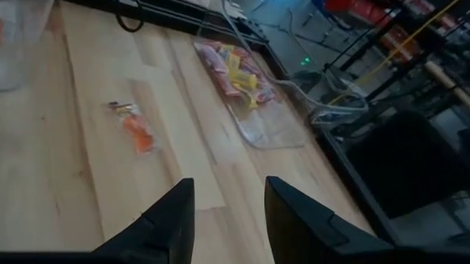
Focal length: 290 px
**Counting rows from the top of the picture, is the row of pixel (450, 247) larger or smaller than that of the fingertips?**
Larger.

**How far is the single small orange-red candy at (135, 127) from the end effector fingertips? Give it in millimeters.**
Approximately 220mm.

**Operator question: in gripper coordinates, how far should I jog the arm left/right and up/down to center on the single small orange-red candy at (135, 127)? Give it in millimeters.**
Left 74mm; down 44mm.

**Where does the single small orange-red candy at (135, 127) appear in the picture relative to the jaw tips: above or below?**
Above.

